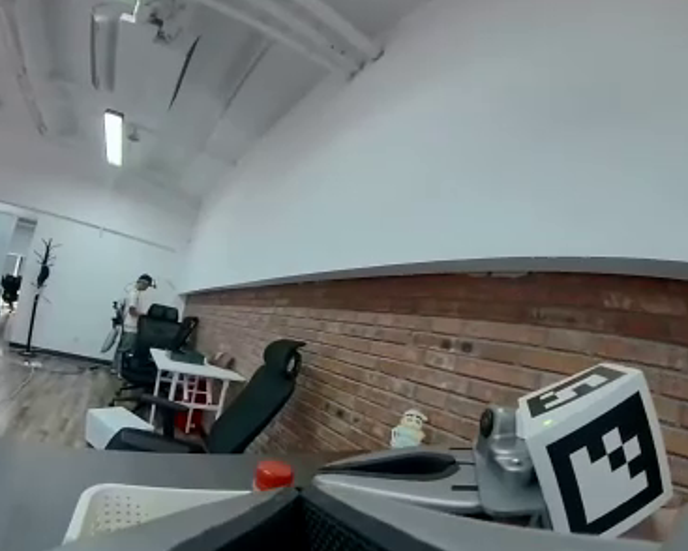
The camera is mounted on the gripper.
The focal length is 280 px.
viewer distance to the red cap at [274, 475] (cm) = 18.1
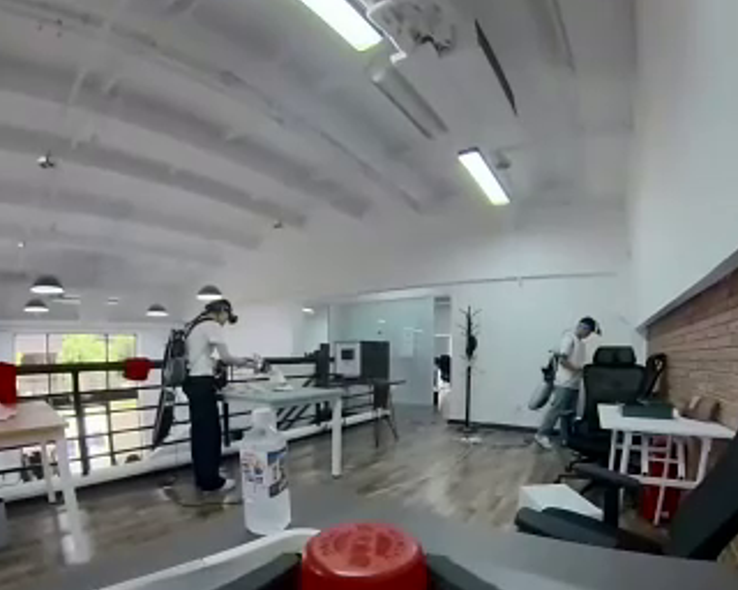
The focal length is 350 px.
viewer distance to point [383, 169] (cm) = 462.8
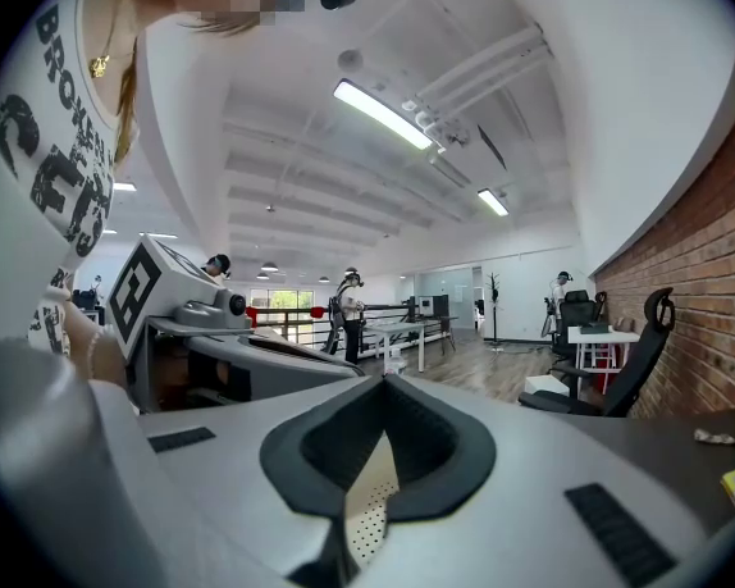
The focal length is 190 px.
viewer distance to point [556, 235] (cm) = 296.3
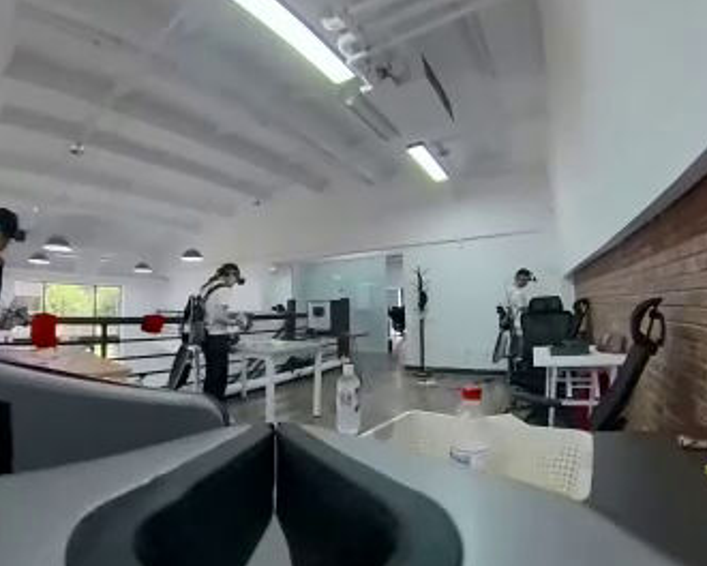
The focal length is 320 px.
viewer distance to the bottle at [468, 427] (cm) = 53.3
